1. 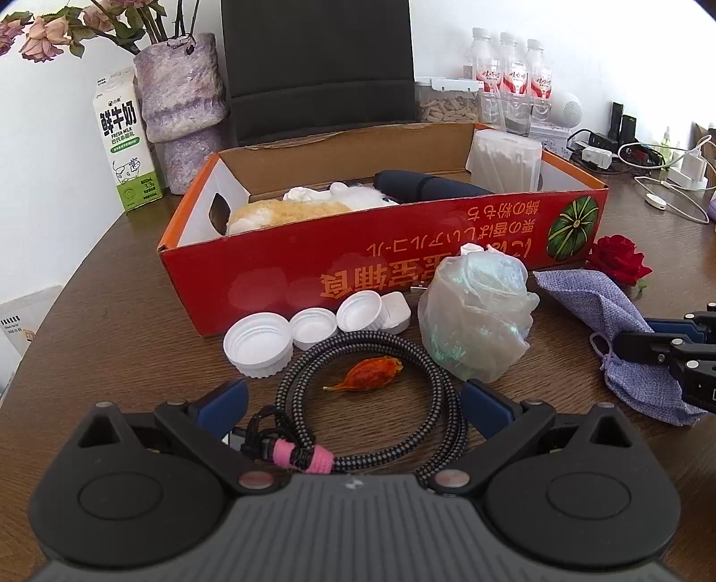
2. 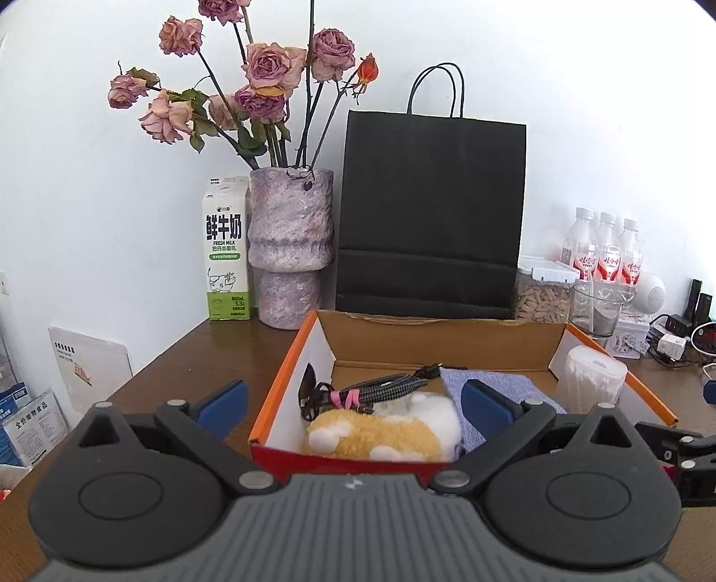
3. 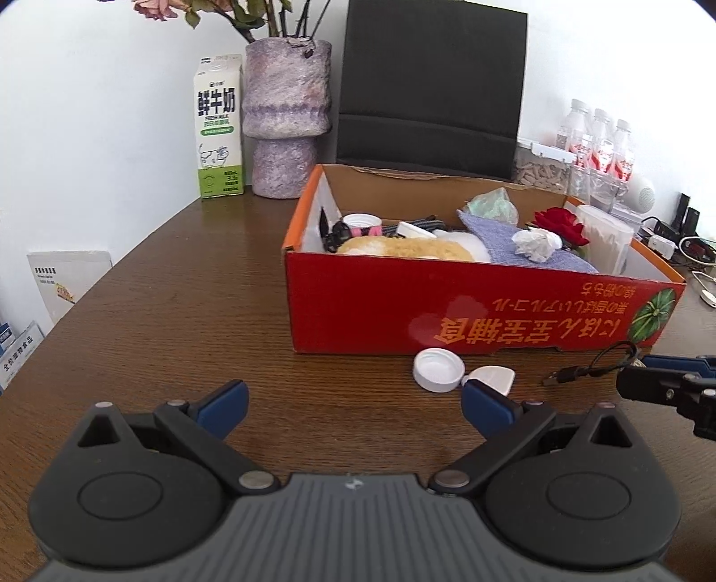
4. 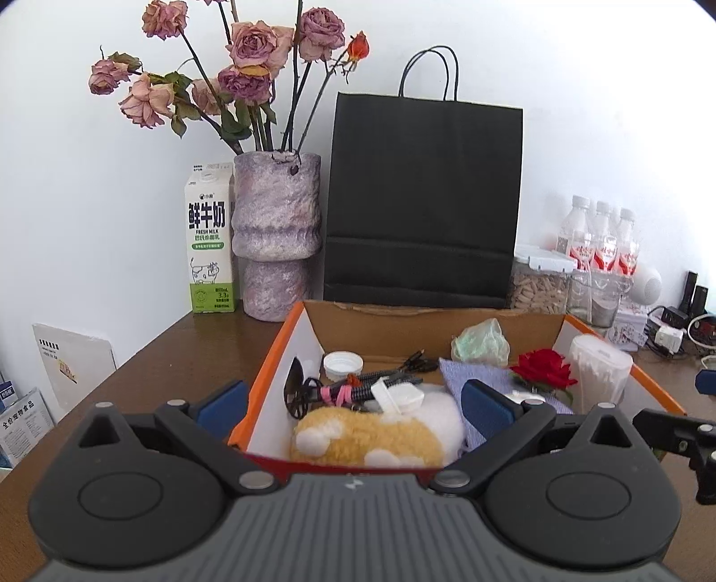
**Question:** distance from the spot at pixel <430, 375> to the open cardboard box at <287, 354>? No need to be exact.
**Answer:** around 7 in

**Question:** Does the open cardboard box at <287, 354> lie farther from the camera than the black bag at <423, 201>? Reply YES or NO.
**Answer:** NO

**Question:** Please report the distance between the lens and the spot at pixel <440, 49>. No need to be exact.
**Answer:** around 17 in

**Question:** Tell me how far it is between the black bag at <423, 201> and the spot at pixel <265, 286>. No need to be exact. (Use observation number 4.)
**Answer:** around 10 in

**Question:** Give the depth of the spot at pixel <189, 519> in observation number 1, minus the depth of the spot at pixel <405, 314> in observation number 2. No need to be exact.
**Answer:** -17 in

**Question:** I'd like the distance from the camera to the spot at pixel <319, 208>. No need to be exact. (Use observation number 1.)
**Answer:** around 8 in

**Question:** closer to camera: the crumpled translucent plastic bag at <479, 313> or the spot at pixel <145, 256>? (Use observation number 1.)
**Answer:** the crumpled translucent plastic bag at <479, 313>

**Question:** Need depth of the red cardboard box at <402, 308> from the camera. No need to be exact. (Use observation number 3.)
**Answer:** around 7 in

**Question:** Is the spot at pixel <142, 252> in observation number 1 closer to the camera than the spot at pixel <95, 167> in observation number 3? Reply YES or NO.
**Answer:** YES

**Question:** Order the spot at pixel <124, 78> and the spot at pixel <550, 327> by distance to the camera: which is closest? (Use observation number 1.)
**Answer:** the spot at pixel <550, 327>

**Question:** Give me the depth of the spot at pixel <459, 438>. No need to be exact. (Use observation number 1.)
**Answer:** around 5 in

